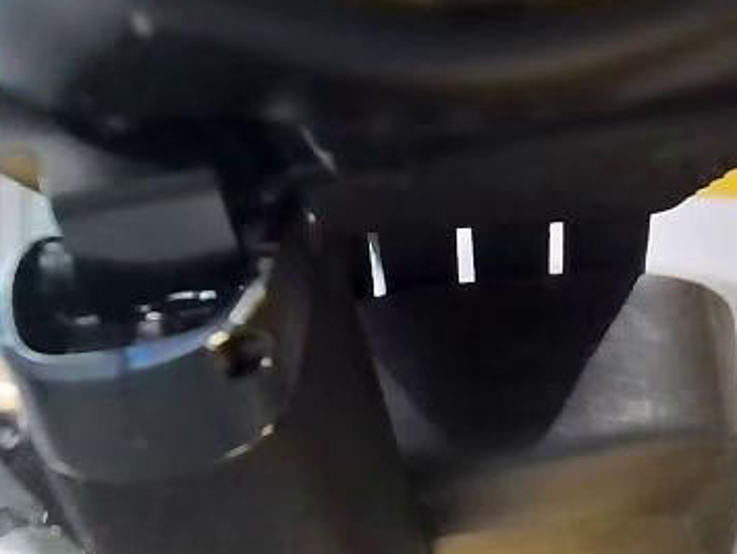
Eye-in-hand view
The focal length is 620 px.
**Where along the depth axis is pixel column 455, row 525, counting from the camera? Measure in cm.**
7.8 cm.

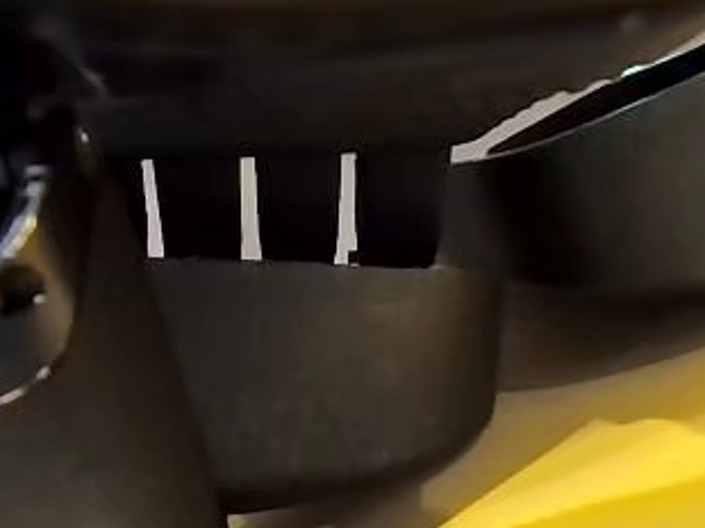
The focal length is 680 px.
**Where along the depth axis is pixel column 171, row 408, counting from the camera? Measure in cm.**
6.7 cm.

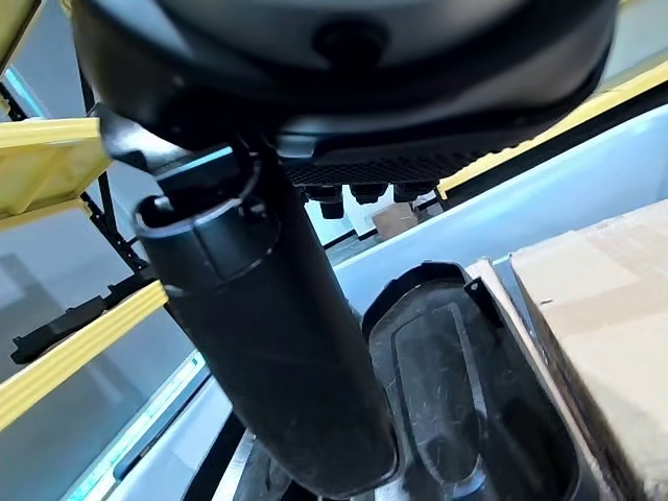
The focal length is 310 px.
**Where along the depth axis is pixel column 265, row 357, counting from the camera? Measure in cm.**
6.5 cm.

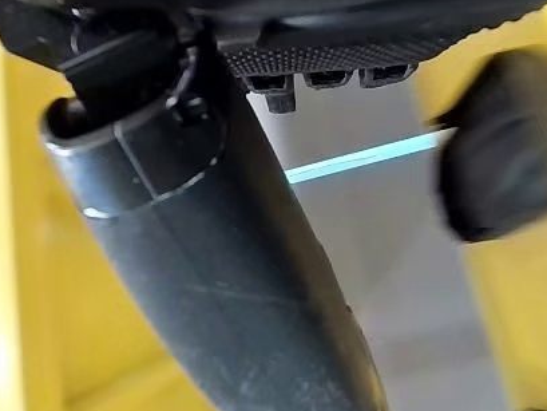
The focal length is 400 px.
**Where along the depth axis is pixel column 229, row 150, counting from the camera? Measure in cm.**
6.3 cm.

